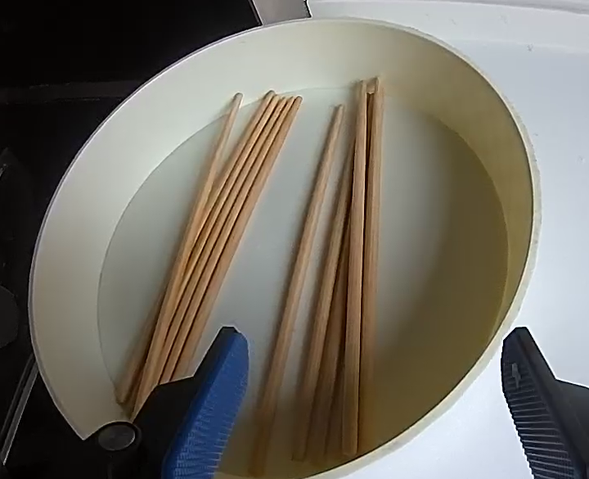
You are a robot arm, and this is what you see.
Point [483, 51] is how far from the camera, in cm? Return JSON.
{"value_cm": 36.0}
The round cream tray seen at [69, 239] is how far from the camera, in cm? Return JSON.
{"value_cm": 31.0}
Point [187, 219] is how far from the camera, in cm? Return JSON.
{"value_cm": 32.9}
